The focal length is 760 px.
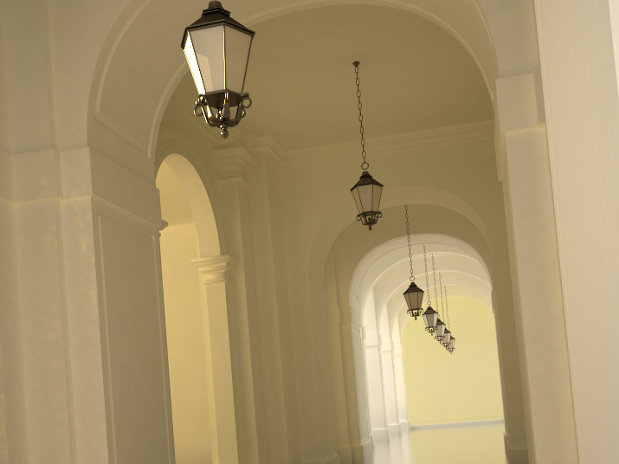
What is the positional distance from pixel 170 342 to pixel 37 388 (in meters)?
13.9

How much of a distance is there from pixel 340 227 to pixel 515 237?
34.2ft

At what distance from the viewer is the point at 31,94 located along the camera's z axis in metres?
7.15

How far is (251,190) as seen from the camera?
577 inches

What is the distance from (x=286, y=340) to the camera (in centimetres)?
1453

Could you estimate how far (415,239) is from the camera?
19995 millimetres

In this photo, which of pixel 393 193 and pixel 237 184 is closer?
pixel 237 184

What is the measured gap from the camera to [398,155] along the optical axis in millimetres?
15215

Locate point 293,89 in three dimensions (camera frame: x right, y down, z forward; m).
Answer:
(-0.25, -2.23, 12.71)

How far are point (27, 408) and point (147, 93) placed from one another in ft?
11.2

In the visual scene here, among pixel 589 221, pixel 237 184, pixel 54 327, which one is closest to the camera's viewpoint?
pixel 589 221

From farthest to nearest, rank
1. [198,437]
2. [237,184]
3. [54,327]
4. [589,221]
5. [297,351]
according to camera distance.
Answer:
[198,437] > [297,351] > [237,184] > [54,327] > [589,221]

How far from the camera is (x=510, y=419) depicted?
44.9ft

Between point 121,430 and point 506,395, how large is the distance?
9.30m

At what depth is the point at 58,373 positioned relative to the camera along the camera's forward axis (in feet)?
21.6

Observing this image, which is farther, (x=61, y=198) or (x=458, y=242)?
(x=458, y=242)

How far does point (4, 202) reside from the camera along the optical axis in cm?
686

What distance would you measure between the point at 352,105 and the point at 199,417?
10.1m

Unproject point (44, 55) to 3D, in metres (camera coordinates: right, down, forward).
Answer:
(-2.37, -1.54, 7.20)

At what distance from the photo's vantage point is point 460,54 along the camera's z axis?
12.0m

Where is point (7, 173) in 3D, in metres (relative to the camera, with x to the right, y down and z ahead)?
(-2.66, -0.50, 6.92)

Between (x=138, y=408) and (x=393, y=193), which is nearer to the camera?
(x=138, y=408)

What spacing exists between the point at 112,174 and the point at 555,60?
215 inches
